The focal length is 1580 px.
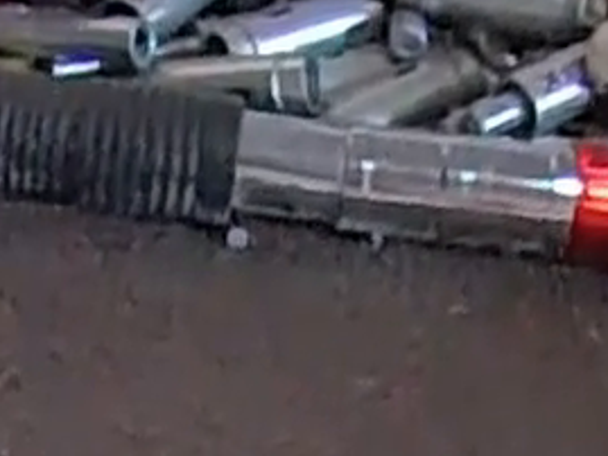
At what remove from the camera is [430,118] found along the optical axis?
56.2 cm

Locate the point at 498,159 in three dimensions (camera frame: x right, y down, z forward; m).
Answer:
(0.066, -0.023, 0.533)

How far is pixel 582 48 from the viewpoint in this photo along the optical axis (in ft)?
1.86

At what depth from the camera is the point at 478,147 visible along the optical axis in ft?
1.75

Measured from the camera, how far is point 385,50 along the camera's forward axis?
0.60 m

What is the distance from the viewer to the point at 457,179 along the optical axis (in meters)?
0.53

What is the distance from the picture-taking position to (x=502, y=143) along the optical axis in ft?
1.77

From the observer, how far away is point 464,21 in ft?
1.96

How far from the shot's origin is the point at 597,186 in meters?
0.53

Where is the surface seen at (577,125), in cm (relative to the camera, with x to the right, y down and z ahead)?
(9.5, -3.6, 54.5)

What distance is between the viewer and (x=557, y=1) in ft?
1.95

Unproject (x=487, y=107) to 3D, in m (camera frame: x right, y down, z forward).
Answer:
(0.065, -0.043, 0.559)
